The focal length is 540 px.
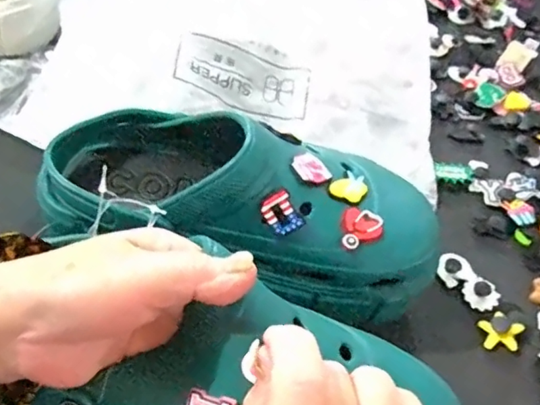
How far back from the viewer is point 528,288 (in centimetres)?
40.0

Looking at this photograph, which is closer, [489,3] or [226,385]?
[226,385]

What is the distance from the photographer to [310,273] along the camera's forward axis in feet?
1.034

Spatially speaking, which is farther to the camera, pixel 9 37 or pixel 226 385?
pixel 9 37

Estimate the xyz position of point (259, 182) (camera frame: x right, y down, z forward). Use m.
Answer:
(-0.007, -0.010, 0.298)

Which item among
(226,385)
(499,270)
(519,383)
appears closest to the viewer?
(226,385)

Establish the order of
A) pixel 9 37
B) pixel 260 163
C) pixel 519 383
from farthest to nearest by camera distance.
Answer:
pixel 9 37 > pixel 519 383 > pixel 260 163

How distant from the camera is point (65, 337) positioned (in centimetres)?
21.1

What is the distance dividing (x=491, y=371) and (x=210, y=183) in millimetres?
224

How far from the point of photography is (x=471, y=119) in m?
0.503

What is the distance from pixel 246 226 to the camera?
0.300m

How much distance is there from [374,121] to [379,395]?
11.69 inches

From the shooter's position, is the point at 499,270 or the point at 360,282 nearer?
the point at 360,282

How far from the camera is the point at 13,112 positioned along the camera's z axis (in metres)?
0.460

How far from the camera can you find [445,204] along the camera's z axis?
437 mm

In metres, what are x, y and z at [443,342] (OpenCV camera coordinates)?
(0.115, 0.096, 0.373)

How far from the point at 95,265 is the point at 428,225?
20.7 cm

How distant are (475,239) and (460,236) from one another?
0.011 meters

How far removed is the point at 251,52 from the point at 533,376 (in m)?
0.325

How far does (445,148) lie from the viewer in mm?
465

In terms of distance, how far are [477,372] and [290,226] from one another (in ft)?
0.548

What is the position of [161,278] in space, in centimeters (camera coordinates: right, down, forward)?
(-4.5, 3.2, 21.7)

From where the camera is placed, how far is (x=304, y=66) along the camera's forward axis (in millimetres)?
487
